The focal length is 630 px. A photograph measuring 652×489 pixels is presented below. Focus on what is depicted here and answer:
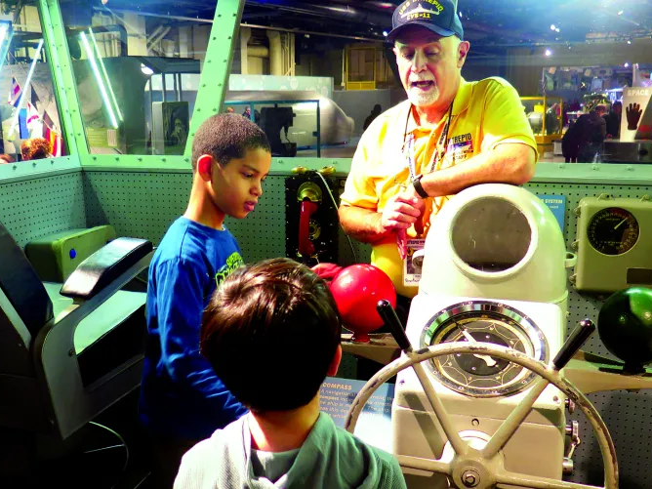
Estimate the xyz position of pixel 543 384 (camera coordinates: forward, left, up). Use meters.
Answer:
(1.08, -0.37, -0.24)

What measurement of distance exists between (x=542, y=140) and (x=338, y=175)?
7748 mm

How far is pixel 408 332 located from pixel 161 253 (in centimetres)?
67

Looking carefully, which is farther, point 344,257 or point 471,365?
point 344,257

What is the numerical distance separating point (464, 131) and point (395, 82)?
42.7 feet

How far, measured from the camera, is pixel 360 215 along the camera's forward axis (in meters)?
2.16

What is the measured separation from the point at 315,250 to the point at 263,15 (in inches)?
353

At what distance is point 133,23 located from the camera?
12395 millimetres

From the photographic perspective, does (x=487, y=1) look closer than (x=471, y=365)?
No

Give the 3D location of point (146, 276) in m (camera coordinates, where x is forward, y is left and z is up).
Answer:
(3.00, 0.85, -0.15)

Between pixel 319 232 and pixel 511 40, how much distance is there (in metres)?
14.2

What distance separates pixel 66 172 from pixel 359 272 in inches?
75.8

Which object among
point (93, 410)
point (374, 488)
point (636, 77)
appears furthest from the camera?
point (636, 77)

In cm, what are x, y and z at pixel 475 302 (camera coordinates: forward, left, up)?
(139, -33, -13)

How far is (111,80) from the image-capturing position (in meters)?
5.66

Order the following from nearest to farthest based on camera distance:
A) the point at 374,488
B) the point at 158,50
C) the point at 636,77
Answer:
the point at 374,488 → the point at 636,77 → the point at 158,50

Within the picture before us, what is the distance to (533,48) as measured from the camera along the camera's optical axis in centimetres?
1573

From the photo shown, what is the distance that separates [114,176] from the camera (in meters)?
3.06

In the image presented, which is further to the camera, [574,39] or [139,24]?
[574,39]

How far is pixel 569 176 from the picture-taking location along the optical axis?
236cm

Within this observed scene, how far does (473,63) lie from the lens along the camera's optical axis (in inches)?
693

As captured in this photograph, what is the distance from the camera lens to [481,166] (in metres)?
1.82

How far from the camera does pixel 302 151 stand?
10.4 m
